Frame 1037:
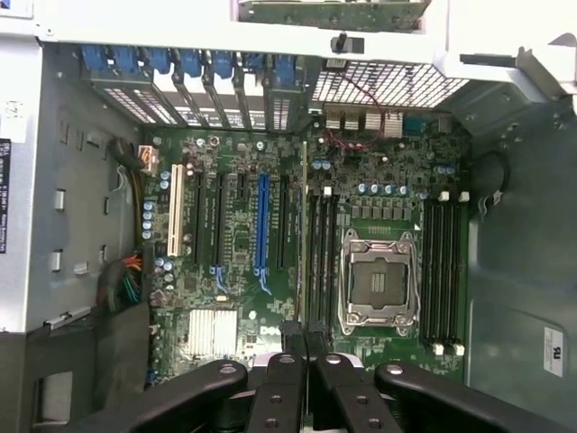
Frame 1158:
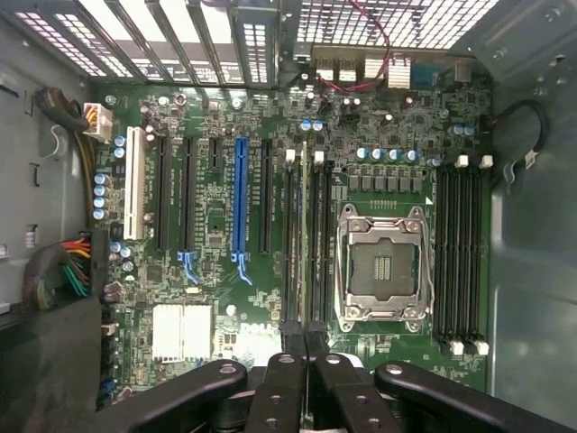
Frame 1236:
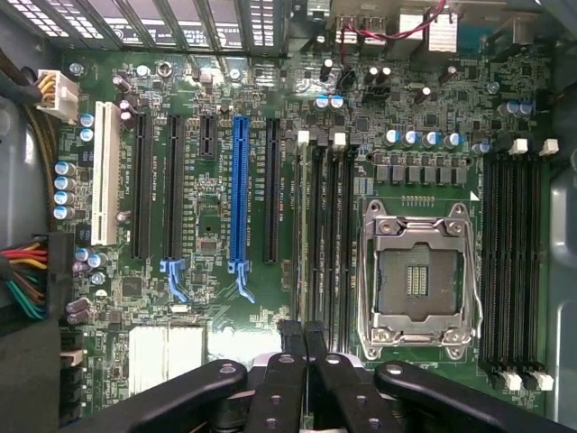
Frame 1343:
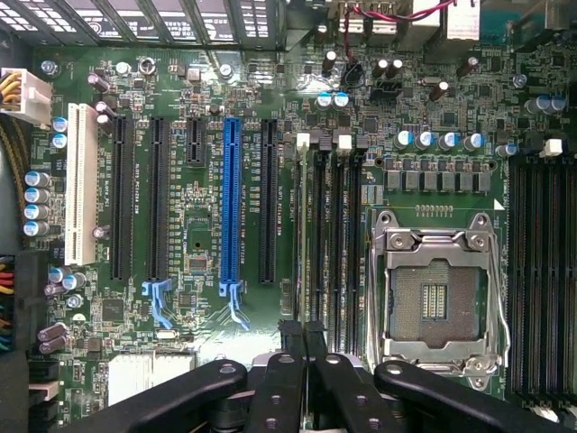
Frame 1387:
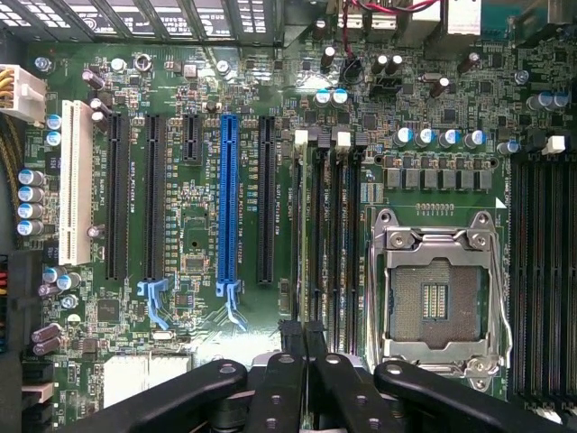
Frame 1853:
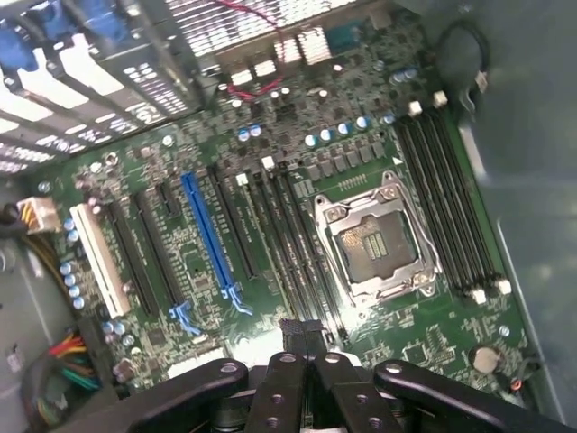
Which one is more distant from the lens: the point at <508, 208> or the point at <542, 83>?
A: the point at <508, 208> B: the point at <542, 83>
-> A
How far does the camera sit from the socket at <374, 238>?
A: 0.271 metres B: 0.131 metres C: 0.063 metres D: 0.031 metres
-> A
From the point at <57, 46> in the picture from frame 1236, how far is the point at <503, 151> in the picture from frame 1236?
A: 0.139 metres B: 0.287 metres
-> B
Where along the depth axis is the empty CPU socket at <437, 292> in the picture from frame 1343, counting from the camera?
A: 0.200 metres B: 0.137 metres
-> A
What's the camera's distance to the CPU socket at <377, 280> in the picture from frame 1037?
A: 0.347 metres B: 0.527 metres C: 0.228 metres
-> A
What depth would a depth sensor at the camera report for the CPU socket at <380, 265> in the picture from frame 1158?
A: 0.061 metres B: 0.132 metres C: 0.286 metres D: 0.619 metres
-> C
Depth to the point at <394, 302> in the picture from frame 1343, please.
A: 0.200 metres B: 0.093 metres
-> A
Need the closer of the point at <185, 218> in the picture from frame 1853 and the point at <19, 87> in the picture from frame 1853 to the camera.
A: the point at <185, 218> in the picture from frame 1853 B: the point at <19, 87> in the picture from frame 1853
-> B
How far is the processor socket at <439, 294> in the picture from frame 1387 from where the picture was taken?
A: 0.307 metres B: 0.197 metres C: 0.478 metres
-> B
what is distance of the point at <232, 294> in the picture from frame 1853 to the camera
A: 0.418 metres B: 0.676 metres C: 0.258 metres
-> C
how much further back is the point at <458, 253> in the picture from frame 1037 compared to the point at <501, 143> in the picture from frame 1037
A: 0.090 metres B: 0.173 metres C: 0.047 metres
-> C
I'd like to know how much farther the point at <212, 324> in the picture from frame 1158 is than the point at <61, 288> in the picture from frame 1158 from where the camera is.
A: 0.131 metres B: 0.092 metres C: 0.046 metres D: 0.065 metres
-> C
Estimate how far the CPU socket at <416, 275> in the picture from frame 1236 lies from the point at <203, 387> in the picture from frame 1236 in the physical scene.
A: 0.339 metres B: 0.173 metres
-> B
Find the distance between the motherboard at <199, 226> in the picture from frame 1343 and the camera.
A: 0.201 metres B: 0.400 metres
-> A
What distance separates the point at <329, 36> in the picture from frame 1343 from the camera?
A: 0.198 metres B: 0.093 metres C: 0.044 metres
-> A
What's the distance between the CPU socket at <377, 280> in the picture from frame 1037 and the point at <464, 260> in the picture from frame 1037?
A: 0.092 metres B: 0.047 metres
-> A
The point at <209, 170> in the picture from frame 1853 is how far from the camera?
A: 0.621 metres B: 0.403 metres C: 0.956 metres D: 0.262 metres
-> D
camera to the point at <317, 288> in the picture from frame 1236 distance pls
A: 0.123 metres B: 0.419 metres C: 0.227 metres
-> C
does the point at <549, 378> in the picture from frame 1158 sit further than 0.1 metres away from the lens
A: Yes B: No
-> A
